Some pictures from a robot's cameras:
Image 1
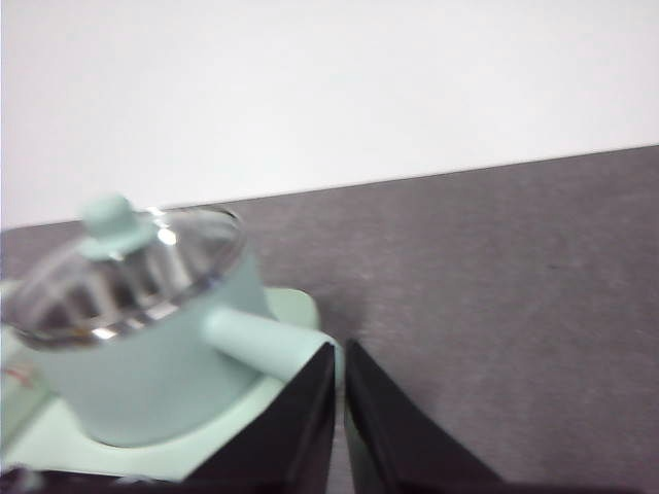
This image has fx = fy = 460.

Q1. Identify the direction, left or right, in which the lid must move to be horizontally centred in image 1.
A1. Right.

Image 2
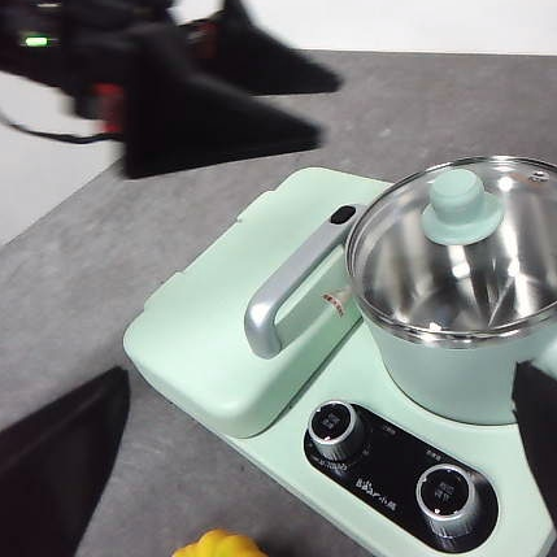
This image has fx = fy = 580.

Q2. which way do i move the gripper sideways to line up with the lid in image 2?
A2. Right.

